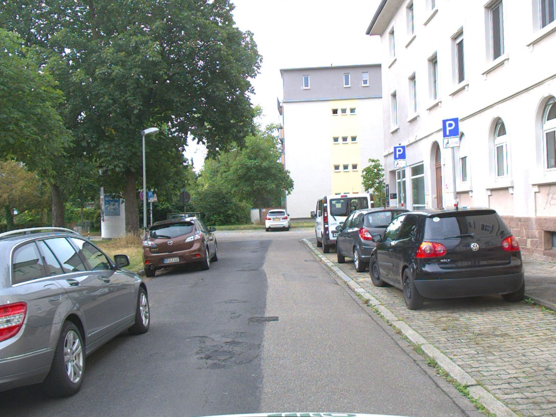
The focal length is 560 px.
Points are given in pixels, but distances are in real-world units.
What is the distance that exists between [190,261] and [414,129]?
12158 mm

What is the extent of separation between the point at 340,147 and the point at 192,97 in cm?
3534

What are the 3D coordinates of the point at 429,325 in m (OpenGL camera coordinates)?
(2.00, -1.47, -7.41)

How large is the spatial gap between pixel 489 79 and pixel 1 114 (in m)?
12.9

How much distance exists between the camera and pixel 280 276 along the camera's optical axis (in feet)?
42.3

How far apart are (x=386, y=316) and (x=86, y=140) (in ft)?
58.3

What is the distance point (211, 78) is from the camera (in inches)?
922

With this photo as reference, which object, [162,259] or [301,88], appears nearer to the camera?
[162,259]

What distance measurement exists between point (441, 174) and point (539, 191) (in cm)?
663

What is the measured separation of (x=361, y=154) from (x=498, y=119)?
42.8 meters

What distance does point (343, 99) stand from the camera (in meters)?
57.7

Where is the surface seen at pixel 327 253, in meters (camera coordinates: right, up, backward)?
(1.76, -1.52, -20.03)

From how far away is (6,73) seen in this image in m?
14.0

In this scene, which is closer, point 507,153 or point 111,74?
point 507,153

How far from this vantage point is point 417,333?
6.88m

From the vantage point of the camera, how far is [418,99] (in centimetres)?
2218

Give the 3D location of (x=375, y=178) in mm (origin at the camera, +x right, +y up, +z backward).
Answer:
(8281, 2462, -47421)

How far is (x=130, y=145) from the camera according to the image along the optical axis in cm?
2326

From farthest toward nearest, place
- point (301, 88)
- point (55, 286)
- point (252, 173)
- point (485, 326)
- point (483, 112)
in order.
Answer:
point (301, 88)
point (252, 173)
point (483, 112)
point (485, 326)
point (55, 286)

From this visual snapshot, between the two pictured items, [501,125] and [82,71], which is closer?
[501,125]

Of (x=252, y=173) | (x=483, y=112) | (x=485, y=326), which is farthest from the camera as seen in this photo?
(x=252, y=173)

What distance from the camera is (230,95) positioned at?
24.4m

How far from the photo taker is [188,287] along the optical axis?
38.9 ft
